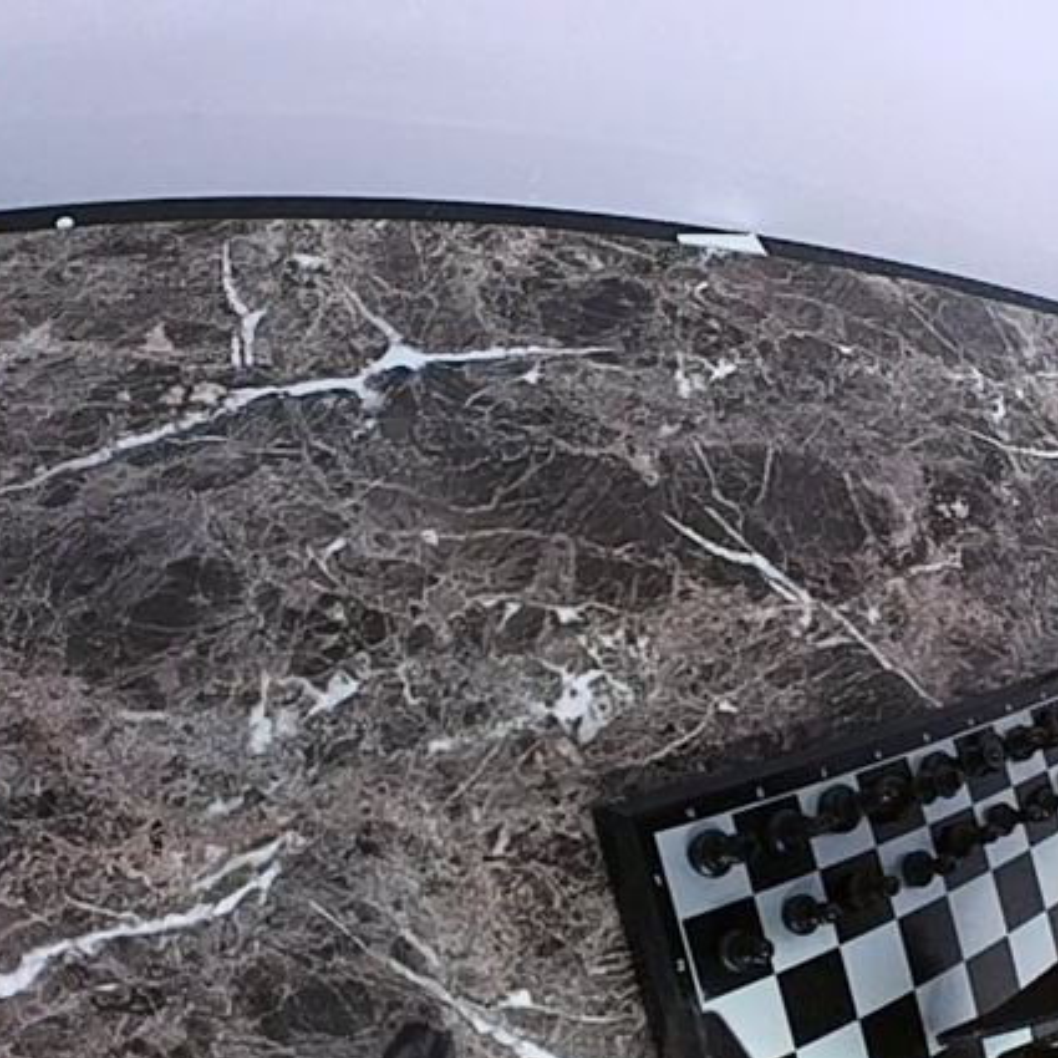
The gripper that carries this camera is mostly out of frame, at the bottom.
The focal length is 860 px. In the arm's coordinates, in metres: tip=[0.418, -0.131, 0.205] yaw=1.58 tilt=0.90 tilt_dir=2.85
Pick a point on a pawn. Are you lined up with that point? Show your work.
Pawn: pixel (745, 952)
Where the gripper would land if it went straight down: (359, 994)
Gap right in the picture ≈ 0.128 m
Gap up in the picture ≈ 0.013 m
Picture right, in the arm's axes = (cos(yaw), sin(yaw)) = (cos(1.58), sin(1.58)) = (-0.009, 1.000)
Picture up, in the arm's axes = (-sin(yaw), cos(yaw)) = (-1.000, -0.009)
Move = gap right * picture right + gap up * picture up = 0.128 * (-0.009, 1.000) + 0.013 * (-1.000, -0.009) = (-0.014, 0.128) m
Target = tip + move = (0.418, -0.131) + (-0.014, 0.128) = (0.404, -0.003) m
Distance to move = sqrt((-0.014)^2 + 0.128^2) = 0.129 m
Lined up (within 0.02 m)? 0.129 >= 0.02, so no
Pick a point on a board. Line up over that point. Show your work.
Board: pixel (840, 1019)
Where the gripper would land if it went straight down: (359, 994)
Gap right in the picture ≈ 0.177 m
Gap up in the picture ≈ -0.017 m
Picture right, in the arm's axes = (cos(yaw), sin(yaw)) = (cos(1.58), sin(1.58)) = (-0.009, 1.000)
Picture up, in the arm's axes = (-sin(yaw), cos(yaw)) = (-1.000, -0.009)
Move = gap right * picture right + gap up * picture up = 0.177 * (-0.009, 1.000) + (-0.017) * (-1.000, -0.009) = (0.015, 0.177) m
Target = tip + move = (0.418, -0.131) + (0.015, 0.177) = (0.433, 0.046) m
Distance to move = sqrt(0.015^2 + 0.177^2) = 0.178 m
Lined up already (within 0.02 m)? 0.178 >= 0.02, so no
